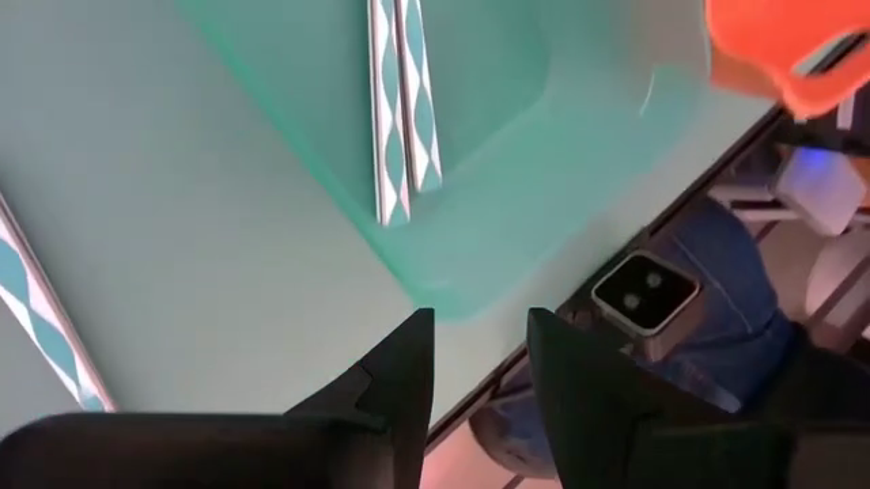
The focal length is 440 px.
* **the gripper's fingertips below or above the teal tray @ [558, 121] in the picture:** below
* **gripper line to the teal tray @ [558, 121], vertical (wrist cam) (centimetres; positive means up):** 4
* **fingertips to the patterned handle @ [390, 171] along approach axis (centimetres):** 8
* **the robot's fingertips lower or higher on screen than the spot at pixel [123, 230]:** lower
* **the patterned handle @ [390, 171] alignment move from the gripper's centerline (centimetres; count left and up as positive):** 3, 2
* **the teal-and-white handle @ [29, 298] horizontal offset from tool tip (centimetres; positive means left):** 14
